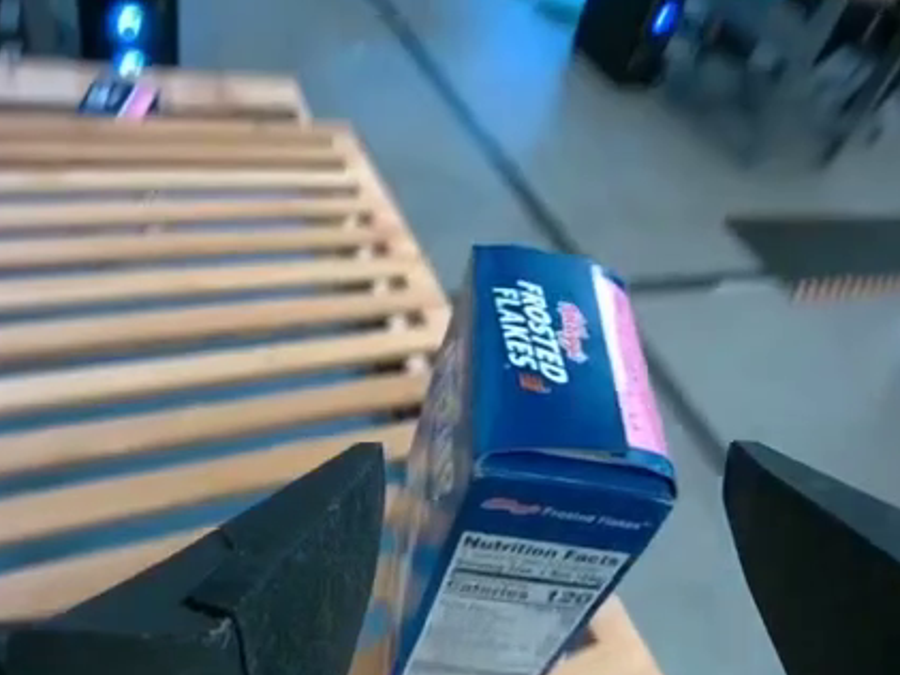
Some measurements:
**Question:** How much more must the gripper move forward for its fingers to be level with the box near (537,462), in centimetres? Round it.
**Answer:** 2 cm

